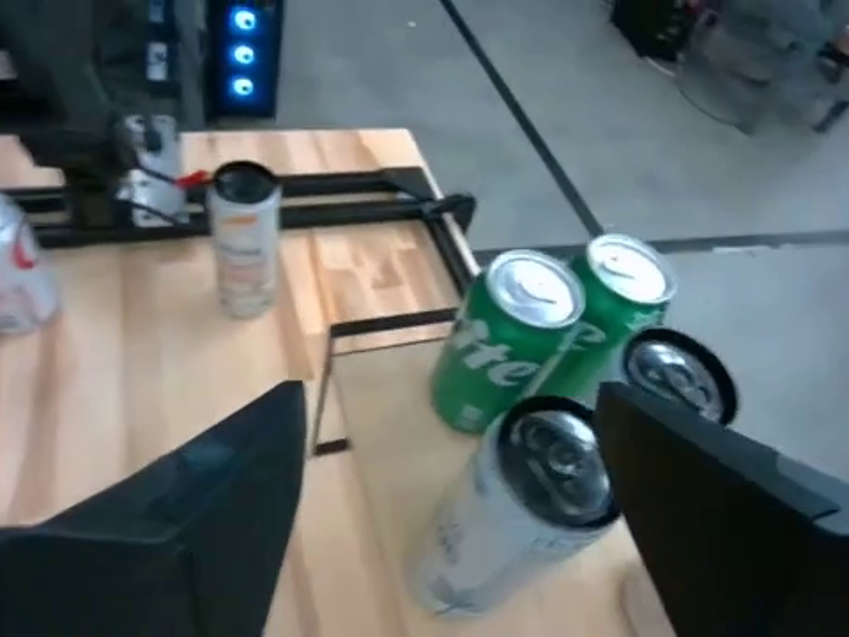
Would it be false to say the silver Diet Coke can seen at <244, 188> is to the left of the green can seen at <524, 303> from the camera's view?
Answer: no
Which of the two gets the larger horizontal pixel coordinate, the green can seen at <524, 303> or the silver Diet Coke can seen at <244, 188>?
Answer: the green can
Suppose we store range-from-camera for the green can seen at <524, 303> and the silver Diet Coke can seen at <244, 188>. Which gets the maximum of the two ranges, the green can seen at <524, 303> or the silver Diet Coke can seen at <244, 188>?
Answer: the silver Diet Coke can
